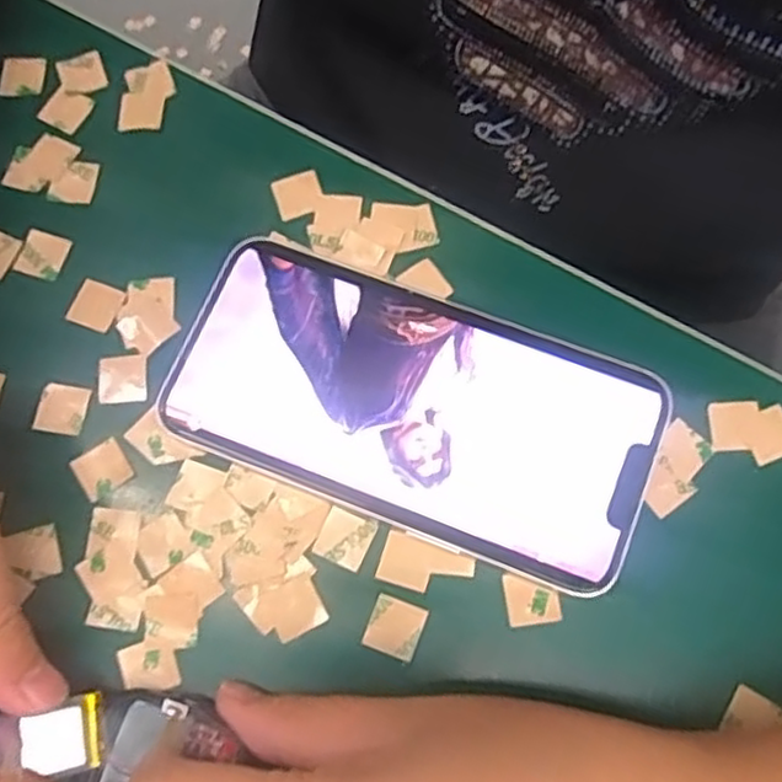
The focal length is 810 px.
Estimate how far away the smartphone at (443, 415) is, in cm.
24.6
